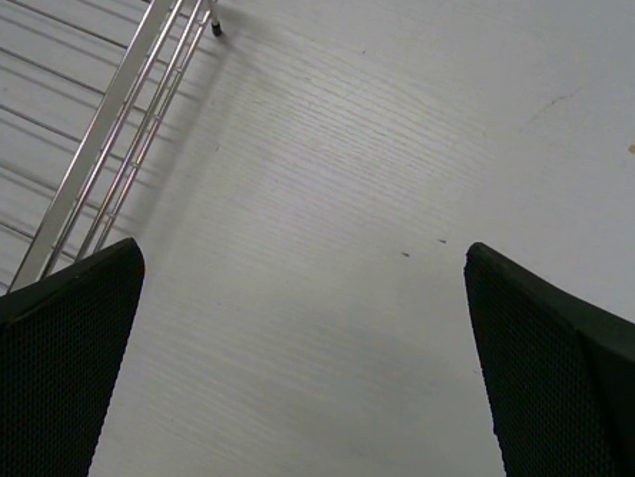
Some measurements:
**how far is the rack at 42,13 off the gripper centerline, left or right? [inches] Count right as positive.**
-7

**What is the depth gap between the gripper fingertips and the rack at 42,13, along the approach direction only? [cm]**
22

